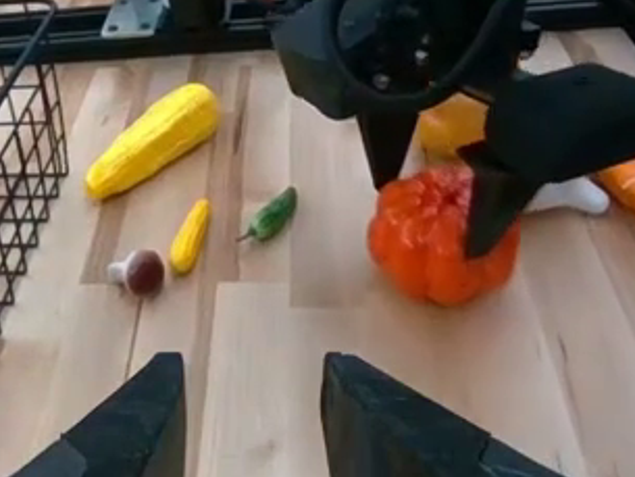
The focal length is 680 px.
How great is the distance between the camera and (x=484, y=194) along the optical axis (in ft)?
1.058

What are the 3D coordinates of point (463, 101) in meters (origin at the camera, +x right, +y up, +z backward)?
(0.090, 0.087, -0.456)

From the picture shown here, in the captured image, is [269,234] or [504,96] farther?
[269,234]

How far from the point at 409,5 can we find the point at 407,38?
0.013m

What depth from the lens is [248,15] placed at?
24.47 inches

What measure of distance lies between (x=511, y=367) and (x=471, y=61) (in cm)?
16.1

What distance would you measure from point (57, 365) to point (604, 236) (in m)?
0.329

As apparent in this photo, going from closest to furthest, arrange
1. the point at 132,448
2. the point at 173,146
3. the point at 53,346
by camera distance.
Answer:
the point at 132,448, the point at 53,346, the point at 173,146

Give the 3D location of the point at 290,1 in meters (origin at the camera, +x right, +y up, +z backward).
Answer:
(-0.027, 0.218, -0.633)

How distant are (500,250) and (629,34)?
1.096 ft

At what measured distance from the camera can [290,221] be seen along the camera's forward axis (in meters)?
0.445

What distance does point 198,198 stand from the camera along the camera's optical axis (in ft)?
1.517

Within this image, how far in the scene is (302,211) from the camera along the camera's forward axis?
0.453 meters

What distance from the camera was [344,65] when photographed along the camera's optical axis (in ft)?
0.886

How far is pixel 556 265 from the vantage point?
41.8 centimetres

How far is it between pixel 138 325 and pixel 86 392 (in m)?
0.051

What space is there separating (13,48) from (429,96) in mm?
452

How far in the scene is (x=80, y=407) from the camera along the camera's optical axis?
1.117 feet

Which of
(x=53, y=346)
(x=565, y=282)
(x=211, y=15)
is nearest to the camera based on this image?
(x=53, y=346)

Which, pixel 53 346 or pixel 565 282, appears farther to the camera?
pixel 565 282

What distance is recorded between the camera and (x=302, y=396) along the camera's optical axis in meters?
0.349

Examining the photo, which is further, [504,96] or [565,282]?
[565,282]

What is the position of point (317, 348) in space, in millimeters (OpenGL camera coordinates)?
(-1, -60, -372)
